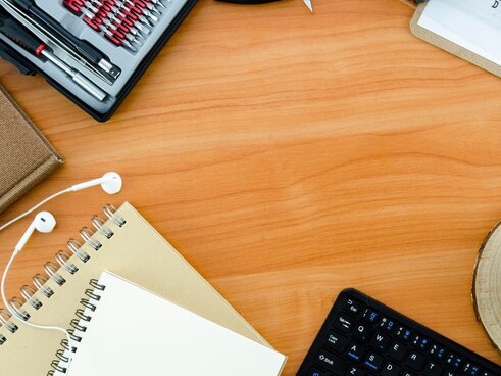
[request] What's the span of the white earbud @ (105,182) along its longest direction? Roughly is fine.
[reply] 4 cm
